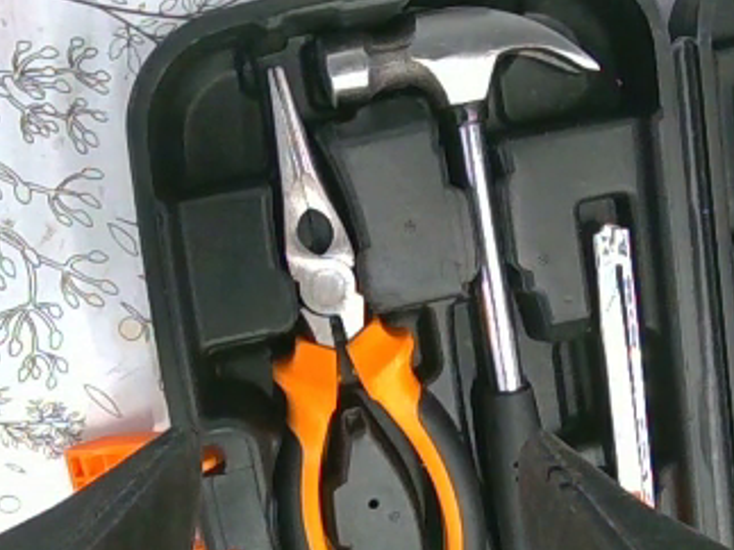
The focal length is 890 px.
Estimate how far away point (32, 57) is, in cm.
23.5
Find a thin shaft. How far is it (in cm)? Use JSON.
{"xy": [496, 314], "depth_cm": 24.8}
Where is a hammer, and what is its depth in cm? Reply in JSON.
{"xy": [446, 53], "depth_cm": 22.8}
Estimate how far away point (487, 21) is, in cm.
22.9
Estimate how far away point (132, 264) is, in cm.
25.0
